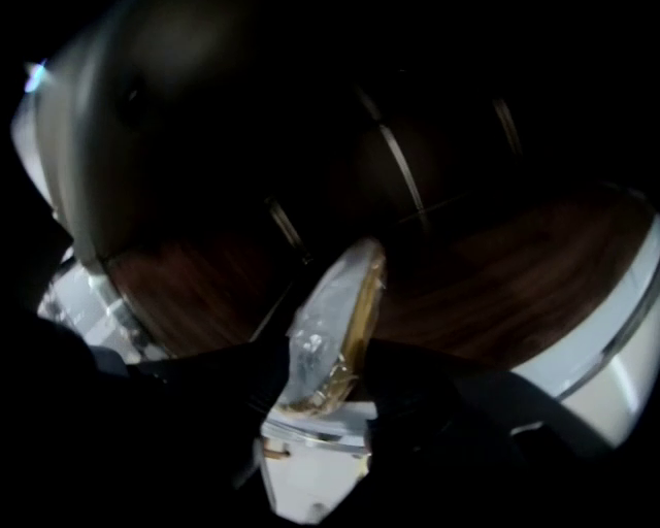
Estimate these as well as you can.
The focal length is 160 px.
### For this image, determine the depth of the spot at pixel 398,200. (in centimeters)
42.1 centimeters

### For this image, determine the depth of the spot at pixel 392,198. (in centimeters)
42.2 centimeters

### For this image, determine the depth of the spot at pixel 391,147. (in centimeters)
36.0 centimeters

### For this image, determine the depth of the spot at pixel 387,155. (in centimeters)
37.2 centimeters

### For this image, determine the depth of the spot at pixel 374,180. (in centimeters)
41.0 centimeters

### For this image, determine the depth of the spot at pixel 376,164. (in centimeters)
38.9 centimeters

